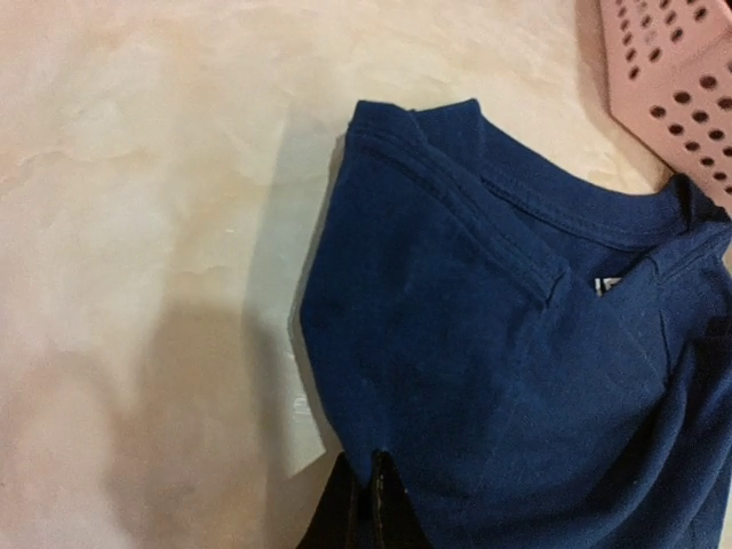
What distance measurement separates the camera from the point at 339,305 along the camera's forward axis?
9.9 centimetres

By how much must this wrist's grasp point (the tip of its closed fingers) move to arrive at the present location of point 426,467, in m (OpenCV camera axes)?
(0.016, 0.000, 0.001)

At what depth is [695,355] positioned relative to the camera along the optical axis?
0.420 ft

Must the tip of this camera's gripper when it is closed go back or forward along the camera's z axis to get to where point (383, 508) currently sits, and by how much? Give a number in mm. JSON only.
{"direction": "back", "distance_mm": 27}

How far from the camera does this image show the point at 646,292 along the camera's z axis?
0.417 feet

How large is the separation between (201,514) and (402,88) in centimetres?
14.8

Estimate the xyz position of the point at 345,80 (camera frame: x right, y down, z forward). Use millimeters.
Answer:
(-6, -64, 122)

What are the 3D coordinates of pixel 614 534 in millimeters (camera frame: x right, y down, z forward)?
(98, 103, 105)

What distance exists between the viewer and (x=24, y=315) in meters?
0.082

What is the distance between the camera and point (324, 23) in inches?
4.96

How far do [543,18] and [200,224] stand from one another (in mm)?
196

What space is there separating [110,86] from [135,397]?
9.9 cm

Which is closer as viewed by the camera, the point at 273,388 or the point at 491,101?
the point at 273,388

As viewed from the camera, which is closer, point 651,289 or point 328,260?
point 328,260

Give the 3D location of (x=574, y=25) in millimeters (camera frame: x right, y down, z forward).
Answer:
(121, -139, 170)

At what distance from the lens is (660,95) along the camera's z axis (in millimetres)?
127

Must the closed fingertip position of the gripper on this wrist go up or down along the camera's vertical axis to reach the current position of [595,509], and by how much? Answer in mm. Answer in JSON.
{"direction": "down", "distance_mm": 31}

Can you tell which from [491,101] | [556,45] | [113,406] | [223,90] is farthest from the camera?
[556,45]

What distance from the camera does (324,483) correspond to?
3.71 inches

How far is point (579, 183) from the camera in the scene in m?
0.132

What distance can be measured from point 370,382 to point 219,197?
65mm

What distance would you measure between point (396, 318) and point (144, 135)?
0.304 ft

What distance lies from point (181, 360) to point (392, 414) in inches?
2.24

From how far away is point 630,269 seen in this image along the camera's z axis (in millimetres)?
129

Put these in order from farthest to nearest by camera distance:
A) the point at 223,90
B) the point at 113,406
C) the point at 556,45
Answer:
the point at 556,45 → the point at 223,90 → the point at 113,406

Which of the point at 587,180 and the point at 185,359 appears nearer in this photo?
the point at 185,359

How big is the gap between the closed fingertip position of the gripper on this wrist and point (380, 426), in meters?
0.013
